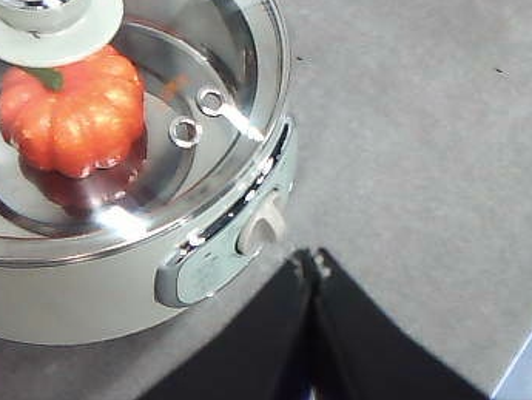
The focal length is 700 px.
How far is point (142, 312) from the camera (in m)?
0.379
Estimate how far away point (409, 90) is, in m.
0.548
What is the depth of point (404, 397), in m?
0.079
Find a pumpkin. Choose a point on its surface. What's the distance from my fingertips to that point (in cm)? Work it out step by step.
Where the fingertips would meet: pixel (309, 272), depth: about 13.3 cm
Pumpkin: pixel (71, 118), depth: about 37.4 cm
Ahead = object depth - fingertip depth = 37.4 - 13.3 = 24.1 cm
Right of the fingertips: about -12.7 cm
Down from the fingertips: about -3.4 cm
Total distance = sqrt(ahead^2 + right^2 + down^2) = sqrt(24.1^2 + (-12.7)^2 + (-3.4)^2) = 27.5 cm
